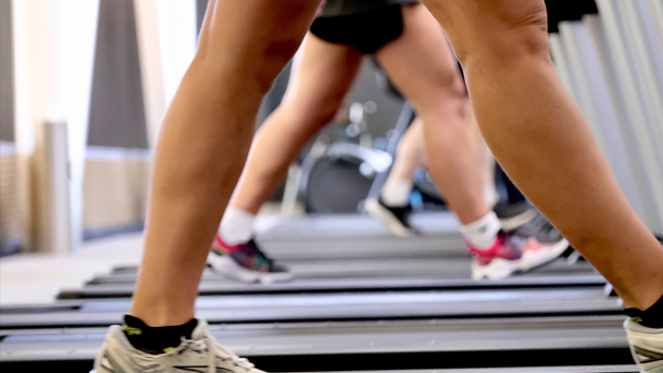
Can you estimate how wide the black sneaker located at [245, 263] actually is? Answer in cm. 9.7 cm
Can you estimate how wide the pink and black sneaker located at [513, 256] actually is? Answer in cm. 8.9 cm
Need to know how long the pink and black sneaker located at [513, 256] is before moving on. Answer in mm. Best guess, 220 mm.
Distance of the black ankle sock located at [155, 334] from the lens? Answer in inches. I'd say 63.3 in.
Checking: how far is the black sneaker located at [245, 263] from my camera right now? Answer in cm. It's roughly 273.9 cm from the lens.
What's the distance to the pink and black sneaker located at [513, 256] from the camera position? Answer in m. Roughly 2.706 m.
